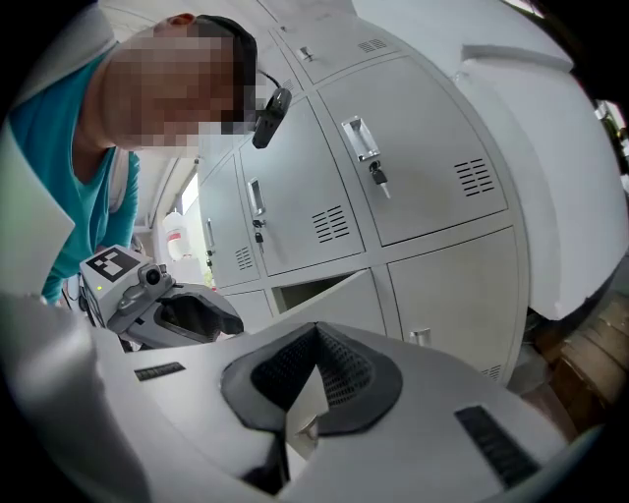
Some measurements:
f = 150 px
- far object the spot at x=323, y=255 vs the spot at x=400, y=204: spot at x=323, y=255
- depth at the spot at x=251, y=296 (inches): 16.9
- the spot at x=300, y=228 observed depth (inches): 12.8
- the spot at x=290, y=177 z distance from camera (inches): 12.8
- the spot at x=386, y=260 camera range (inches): 10.0
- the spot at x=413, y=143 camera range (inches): 8.1
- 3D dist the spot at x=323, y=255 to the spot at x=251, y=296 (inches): 11.1
